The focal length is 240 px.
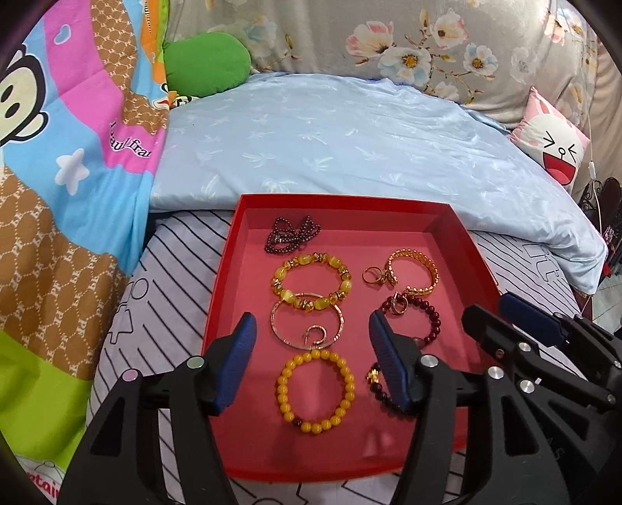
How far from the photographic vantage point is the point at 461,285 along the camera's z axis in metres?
0.220

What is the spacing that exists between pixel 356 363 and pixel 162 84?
2.401 feet

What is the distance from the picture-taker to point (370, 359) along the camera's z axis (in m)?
0.177

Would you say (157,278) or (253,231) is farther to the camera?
(253,231)

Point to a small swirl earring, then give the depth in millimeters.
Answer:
(316, 335), 191 millimeters

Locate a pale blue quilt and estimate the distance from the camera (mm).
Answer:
(350, 147), 347 mm

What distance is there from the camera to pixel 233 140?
1.123 ft

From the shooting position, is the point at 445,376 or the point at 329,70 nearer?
the point at 445,376

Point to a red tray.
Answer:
(224,287)

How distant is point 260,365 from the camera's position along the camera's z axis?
6.70 inches

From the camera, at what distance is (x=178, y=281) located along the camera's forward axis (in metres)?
0.216

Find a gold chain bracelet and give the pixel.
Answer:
(427,264)

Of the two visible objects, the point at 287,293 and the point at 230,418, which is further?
the point at 287,293

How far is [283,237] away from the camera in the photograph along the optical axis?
0.255 metres

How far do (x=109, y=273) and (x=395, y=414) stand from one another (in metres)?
0.307

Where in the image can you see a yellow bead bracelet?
[282,390]

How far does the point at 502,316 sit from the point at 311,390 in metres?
0.150

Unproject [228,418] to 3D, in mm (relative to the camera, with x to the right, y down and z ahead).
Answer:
(-61, 124, 138)

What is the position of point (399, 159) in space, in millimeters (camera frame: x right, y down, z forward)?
(137, -144, 336)

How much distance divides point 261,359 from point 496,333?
0.538 feet

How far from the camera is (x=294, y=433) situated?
136 millimetres

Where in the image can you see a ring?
(371, 275)

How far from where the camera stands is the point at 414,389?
6.3 centimetres
